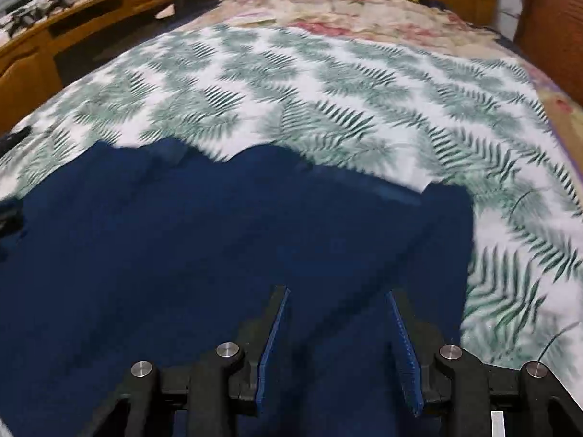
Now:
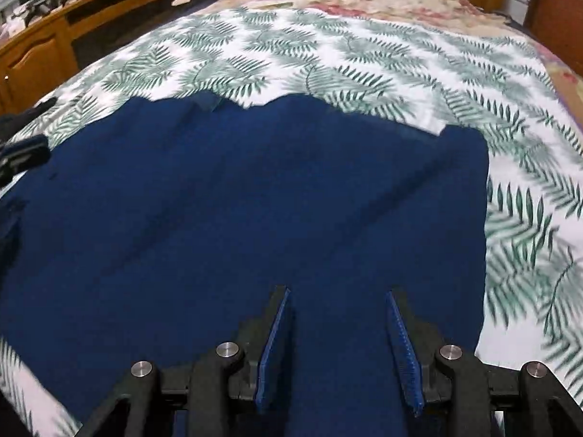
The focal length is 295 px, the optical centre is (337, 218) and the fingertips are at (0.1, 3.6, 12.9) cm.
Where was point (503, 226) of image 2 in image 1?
[485, 302]
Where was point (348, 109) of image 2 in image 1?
[322, 160]
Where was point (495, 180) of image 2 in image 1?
[480, 245]
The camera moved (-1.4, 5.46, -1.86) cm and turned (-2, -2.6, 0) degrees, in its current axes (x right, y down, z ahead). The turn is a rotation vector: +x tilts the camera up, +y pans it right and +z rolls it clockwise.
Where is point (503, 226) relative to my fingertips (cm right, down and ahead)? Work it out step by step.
Same point in image 1: (485, 302)
Lens distortion: too large to triangulate
Depth by eye: about 22.7 cm
Right of the camera: about 14.4 cm
Down from the camera: about 0.7 cm
Offset = (right, down, depth) - fingertips = (14.4, 0.7, 22.7) - (0.1, 3.6, 12.9) = (14.3, -2.9, 9.8) cm
Between the fingers? no
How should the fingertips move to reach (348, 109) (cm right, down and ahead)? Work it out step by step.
Same point in image 1: (322, 160)
Lens distortion: too large to triangulate
Depth by eye: about 33.5 cm
Right of the camera: about 1.3 cm
Down from the camera: about -13.1 cm
Offset = (right, down, depth) - fingertips = (1.3, -13.1, 33.5) - (0.1, 3.6, 12.9) = (1.2, -16.7, 20.6) cm
Between the fingers? no
